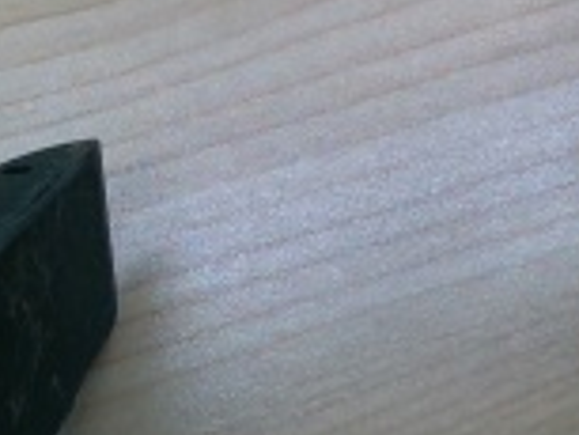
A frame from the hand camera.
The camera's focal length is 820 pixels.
How much distance separates the camera from the spot at pixel [107, 395], in cm? Return JSON.
=> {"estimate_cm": 10.2}
What is the distance between the spot at pixel [88, 391] and the spot at pixel [429, 39], measured point to point, in cm? Return JSON.
=> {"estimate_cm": 6.7}
Compute the depth of the spot at pixel [440, 130] in camera coordinates. Report lengths in cm. Return JSON.
=> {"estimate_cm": 11.3}
Tell me if the spot at pixel [429, 39] is nearer to the camera than 6.7 cm. Return JSON.
=> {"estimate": false}
What's the distance to the spot at pixel [202, 43] from the camera position, in cm? Return JSON.
=> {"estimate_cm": 12.1}
